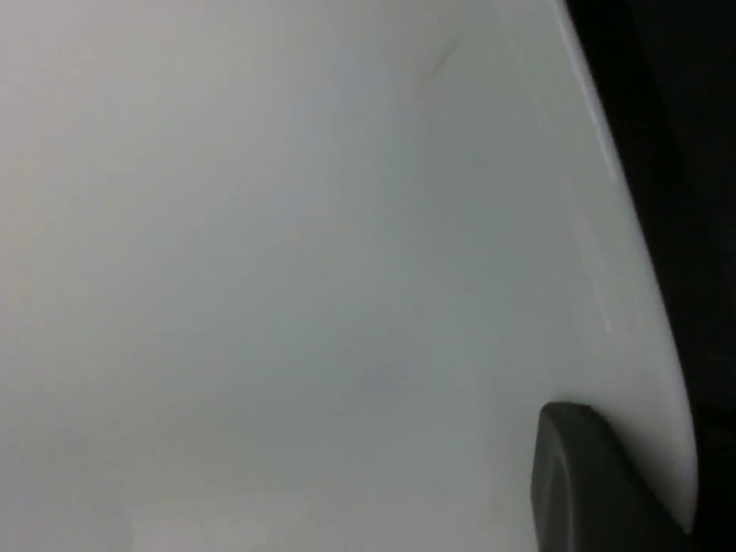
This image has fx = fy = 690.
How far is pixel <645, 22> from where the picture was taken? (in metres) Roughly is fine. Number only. 0.12
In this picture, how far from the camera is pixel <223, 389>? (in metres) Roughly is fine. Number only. 0.16
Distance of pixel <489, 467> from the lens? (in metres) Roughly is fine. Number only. 0.15
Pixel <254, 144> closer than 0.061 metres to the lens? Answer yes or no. No
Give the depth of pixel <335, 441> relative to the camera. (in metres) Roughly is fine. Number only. 0.15
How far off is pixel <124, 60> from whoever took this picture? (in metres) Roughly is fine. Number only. 0.14
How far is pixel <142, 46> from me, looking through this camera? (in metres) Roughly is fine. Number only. 0.14
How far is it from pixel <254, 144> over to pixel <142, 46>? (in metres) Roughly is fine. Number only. 0.03
